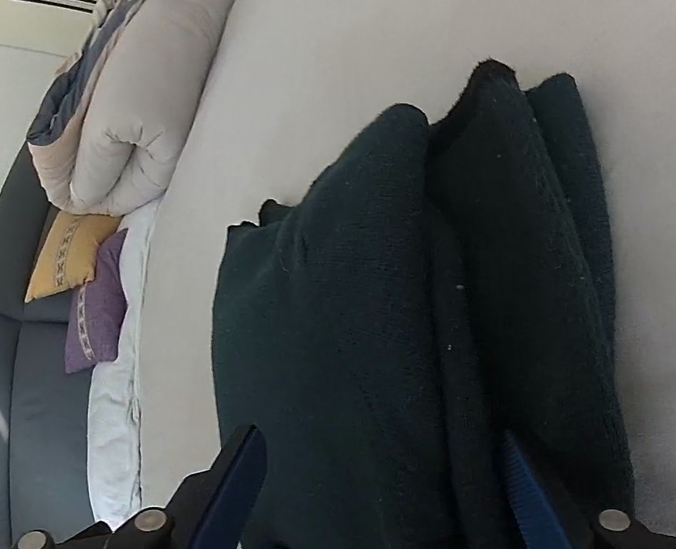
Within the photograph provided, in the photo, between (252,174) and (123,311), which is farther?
(123,311)

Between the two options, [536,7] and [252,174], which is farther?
[252,174]

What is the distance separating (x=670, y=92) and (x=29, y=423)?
6.007ft

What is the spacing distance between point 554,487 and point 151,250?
1221 millimetres

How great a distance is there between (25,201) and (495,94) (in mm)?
2003

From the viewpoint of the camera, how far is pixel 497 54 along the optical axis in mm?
189

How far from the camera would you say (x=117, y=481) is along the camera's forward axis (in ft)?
3.265

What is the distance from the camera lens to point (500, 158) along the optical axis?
0.137m

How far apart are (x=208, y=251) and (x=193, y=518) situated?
0.533 metres

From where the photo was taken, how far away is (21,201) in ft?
5.046

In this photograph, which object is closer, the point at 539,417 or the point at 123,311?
the point at 539,417

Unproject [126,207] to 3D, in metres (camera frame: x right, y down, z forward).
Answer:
(-0.681, -0.229, 1.303)

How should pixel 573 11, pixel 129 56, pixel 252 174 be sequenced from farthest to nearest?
pixel 129 56, pixel 252 174, pixel 573 11

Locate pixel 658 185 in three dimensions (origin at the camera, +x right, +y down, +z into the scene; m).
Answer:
(0.104, -0.033, 0.117)

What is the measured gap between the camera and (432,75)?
22.9 centimetres

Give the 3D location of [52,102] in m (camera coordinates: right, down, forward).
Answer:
(-0.813, -0.505, 0.994)

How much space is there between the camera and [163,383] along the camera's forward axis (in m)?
0.743

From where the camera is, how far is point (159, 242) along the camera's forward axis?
1.050 metres

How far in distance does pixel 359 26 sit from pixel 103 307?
1198mm

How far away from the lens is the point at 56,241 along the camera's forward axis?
1395 millimetres

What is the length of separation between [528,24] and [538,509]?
20.2cm

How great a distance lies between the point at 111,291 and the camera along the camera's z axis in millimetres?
1237

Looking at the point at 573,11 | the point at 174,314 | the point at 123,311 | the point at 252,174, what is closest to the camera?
the point at 573,11
